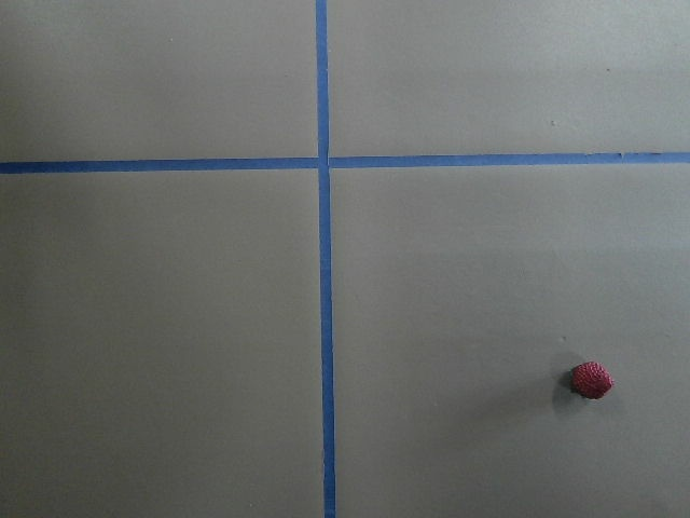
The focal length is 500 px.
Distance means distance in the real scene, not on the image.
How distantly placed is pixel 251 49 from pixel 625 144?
345 millimetres

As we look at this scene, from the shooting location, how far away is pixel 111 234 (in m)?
0.434

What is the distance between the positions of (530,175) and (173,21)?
34.7 centimetres

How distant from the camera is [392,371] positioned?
43.2 centimetres

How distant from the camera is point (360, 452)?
427mm

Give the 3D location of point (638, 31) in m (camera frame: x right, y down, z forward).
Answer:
(0.267, -0.210, 0.454)

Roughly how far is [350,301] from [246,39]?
251 mm

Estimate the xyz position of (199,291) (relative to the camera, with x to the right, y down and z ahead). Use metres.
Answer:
(-0.125, 0.026, 0.432)

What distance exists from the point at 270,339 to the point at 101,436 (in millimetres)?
163

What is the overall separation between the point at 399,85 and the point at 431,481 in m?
0.345

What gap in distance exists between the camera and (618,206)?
44.5 centimetres

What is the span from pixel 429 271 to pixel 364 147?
12.3 centimetres

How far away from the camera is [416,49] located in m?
0.449

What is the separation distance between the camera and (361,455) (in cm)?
42.7

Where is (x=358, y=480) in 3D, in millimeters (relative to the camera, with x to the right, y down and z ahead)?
(11, 186, 426)

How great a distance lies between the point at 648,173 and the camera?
44.7 cm

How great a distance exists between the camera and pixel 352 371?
0.431 m

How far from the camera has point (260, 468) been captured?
16.73 inches
